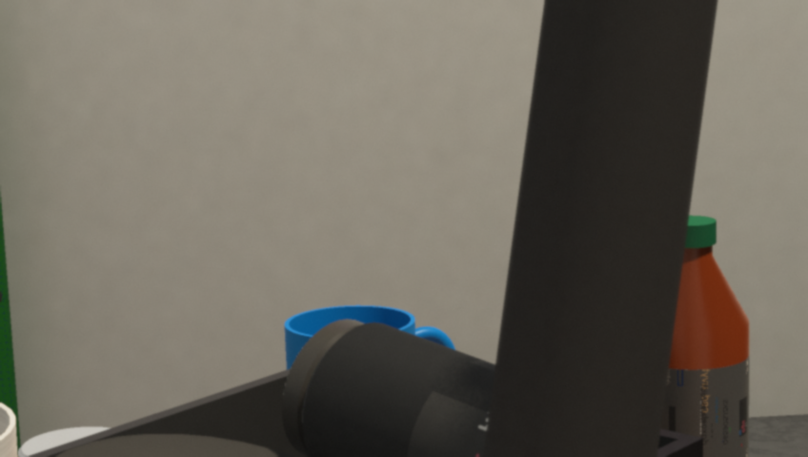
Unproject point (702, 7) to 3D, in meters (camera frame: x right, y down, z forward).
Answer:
(0.087, -0.064, 0.536)

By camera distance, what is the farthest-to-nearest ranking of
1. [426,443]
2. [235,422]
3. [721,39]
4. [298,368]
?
[721,39] > [235,422] > [298,368] > [426,443]

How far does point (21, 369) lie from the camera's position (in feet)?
13.617

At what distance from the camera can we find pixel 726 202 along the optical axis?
164.91 inches

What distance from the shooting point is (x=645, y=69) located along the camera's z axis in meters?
0.528

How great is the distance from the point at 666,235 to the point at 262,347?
144.76 inches

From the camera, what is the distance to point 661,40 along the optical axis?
52.9 centimetres

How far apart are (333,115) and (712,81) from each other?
0.851 metres

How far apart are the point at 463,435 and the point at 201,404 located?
19.4 cm

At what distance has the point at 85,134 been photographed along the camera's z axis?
4.055 meters

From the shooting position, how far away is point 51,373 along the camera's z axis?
4.157 m

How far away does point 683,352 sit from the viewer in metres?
1.042

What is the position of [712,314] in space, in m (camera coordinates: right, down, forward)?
(0.174, 0.049, 1.044)

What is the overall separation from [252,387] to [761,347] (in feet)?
11.045

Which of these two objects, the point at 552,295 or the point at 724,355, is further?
the point at 724,355

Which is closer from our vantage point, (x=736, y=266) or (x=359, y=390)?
(x=359, y=390)

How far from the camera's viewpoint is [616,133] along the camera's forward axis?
1.730 ft
